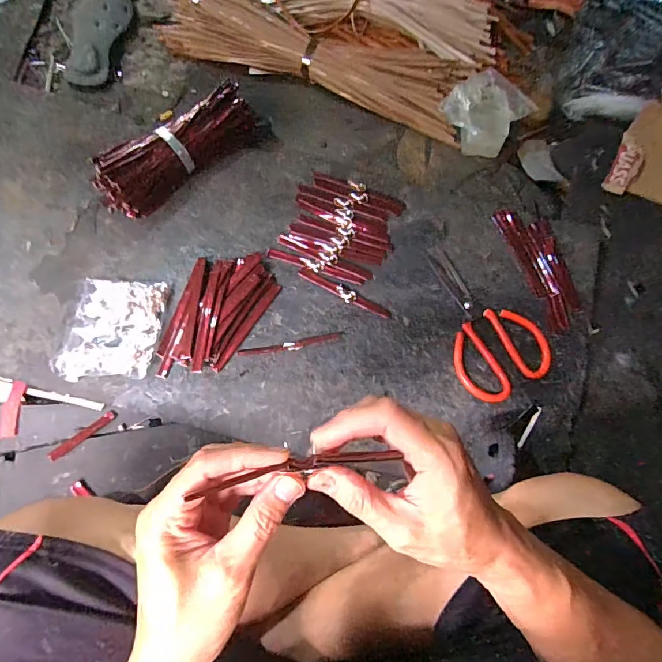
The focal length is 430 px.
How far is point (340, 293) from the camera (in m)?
0.602
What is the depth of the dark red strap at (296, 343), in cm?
58.1
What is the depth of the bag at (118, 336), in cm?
57.1
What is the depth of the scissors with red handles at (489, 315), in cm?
59.9
